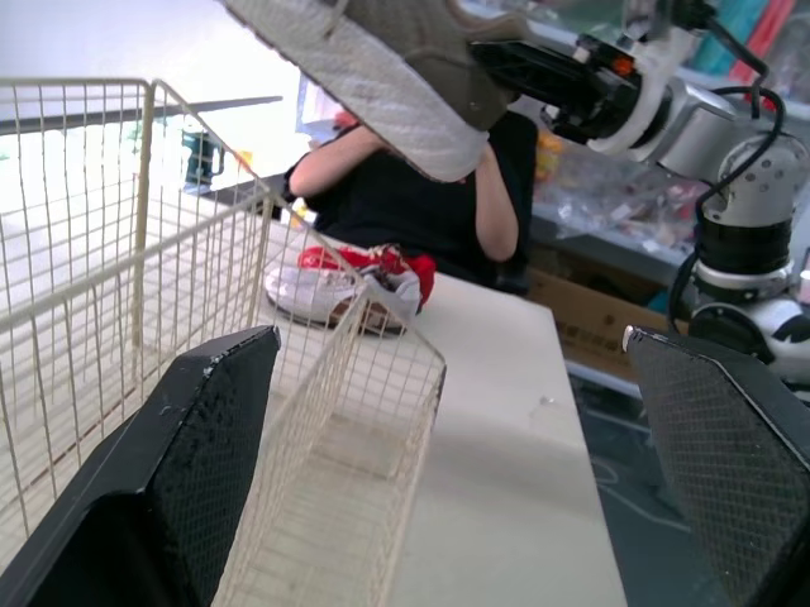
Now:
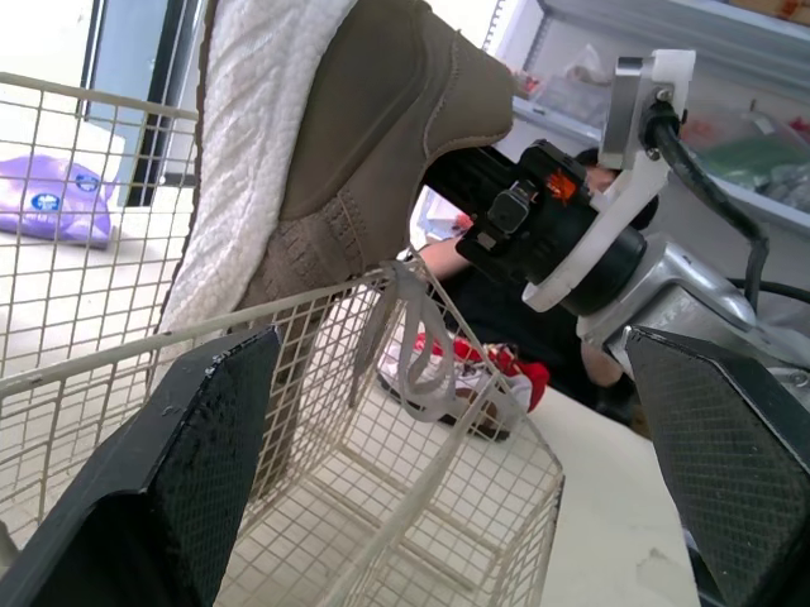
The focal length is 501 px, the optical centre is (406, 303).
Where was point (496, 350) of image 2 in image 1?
[381, 252]
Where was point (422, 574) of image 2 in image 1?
[336, 475]
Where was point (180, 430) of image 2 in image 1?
on the gripper
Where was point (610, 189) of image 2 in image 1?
moved
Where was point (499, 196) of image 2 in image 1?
moved
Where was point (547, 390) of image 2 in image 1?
[438, 279]
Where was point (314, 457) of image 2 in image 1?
hidden
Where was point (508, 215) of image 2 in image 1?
moved
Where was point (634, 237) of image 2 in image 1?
moved
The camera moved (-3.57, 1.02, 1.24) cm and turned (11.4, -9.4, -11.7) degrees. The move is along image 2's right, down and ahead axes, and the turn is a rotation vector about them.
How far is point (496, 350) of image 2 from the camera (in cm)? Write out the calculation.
Match in image 1: (381, 252)
Lens distortion: small
Without the rotation = (381, 252) rotated by (-11.4, 9.4, 11.7) degrees = (464, 356)
Parallax in x = 464 - 496 = -32 px
Pixels from centre = 464 - 406 = 58 px
Depth = (focal length * move right - pixels from centre * move ahead) / parallax = (501 * (-3.57) - 58 * 1.24) / (-32) = (-1788.57 - 71.92) / (-32) = -1860.49 / (-32) = 58.1 cm
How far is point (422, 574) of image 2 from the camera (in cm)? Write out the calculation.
Match in image 1: (336, 475)
Lens distortion: small
Without the rotation = (336, 475) rotated by (-11.4, 9.4, 11.7) degrees = (369, 581)
Parallax in x = 369 - 422 = -53 px
Pixels from centre = 369 - 406 = -37 px
Depth = (focal length * move right - pixels from centre * move ahead) / parallax = (501 * (-3.57) - (-37) * 1.24) / (-53) = (-1788.57 - (-45.88)) / (-53) = -1742.69 / (-53) = 32.9 cm
